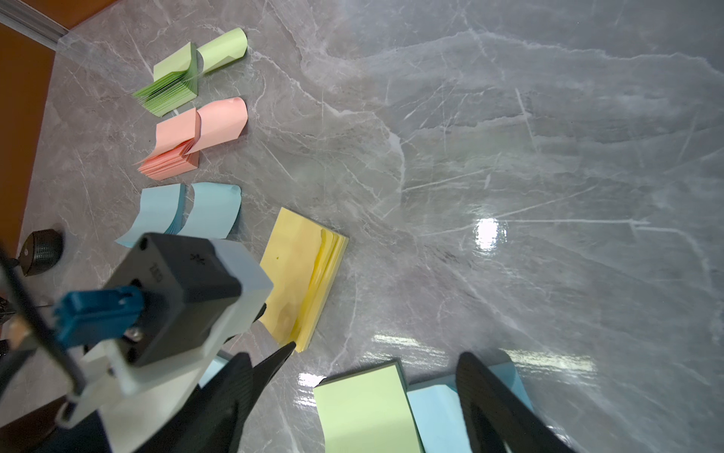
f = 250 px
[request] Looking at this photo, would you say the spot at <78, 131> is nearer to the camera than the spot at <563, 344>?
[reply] no
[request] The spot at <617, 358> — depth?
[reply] around 156 mm
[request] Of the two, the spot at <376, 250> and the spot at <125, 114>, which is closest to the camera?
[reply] the spot at <376, 250>
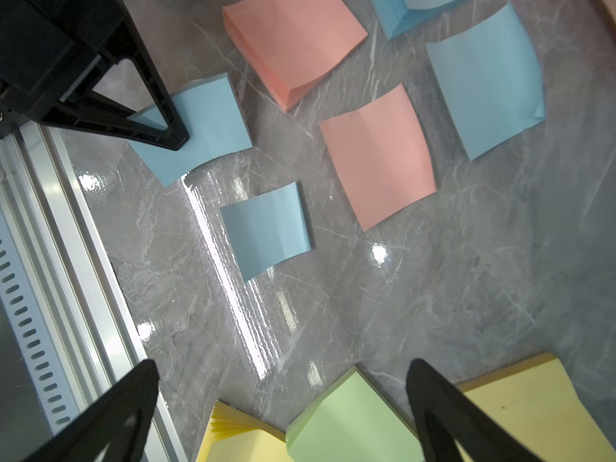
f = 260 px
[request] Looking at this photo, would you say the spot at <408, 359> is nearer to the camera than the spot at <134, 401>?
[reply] no
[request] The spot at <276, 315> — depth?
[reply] around 213 mm
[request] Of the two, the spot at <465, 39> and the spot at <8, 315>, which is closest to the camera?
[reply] the spot at <465, 39>
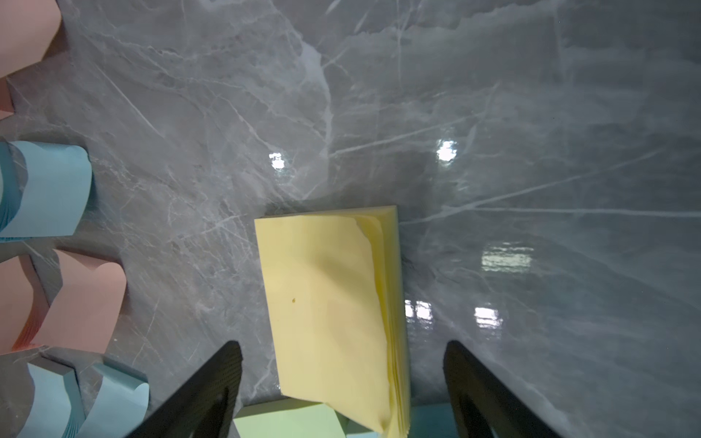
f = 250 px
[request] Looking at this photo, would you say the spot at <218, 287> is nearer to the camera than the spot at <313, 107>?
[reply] no
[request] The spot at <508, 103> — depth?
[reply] around 103 mm
